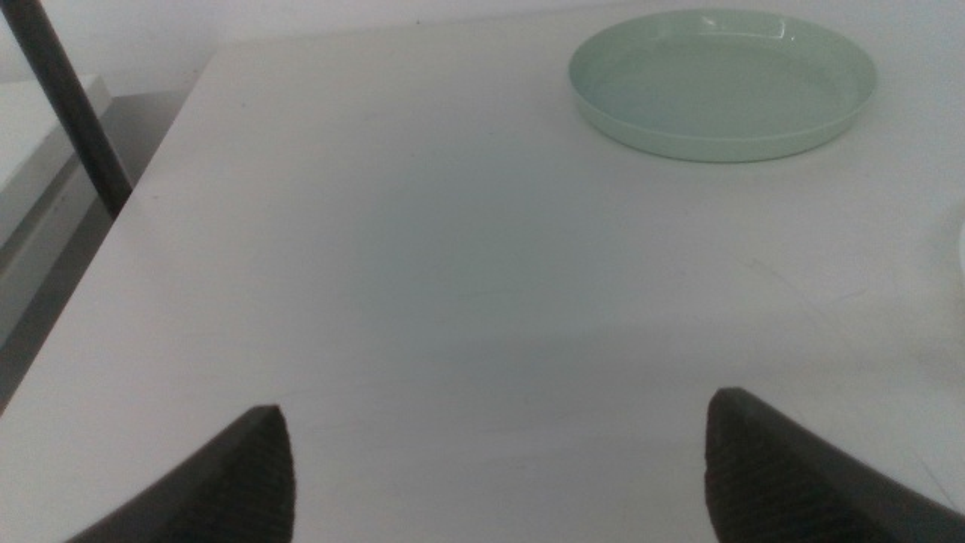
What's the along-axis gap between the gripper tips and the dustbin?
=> I can't find the dustbin in this picture.
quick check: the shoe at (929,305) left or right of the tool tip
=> This photo doesn't show any shoe.
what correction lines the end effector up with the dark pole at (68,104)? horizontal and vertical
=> The offset is 23.4 cm to the left and 1.6 cm up.
